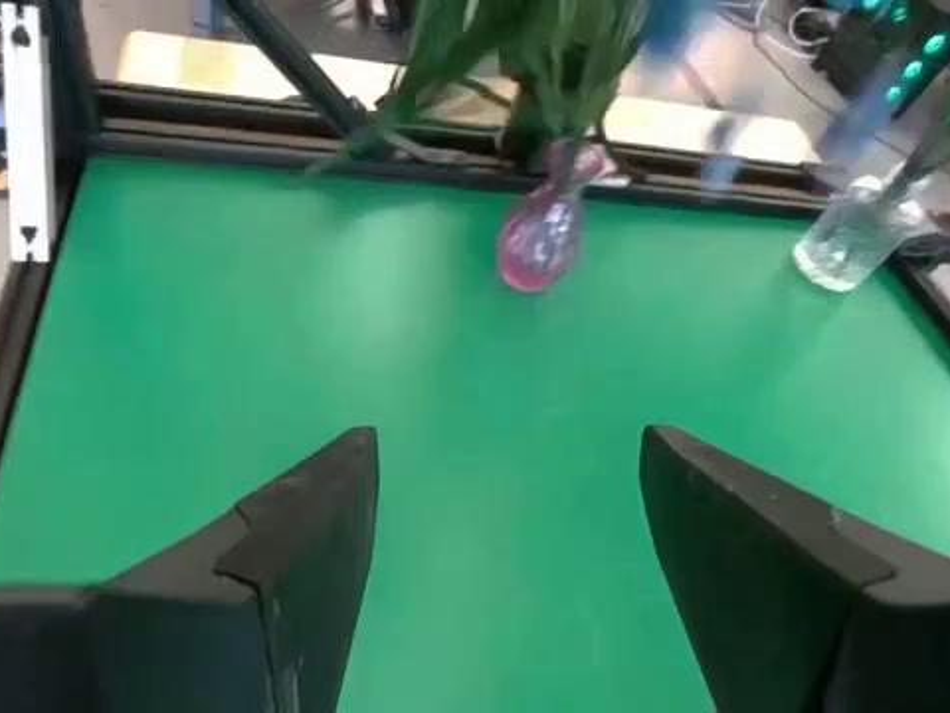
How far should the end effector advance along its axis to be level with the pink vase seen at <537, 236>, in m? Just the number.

0.349

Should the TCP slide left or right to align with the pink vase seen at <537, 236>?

right

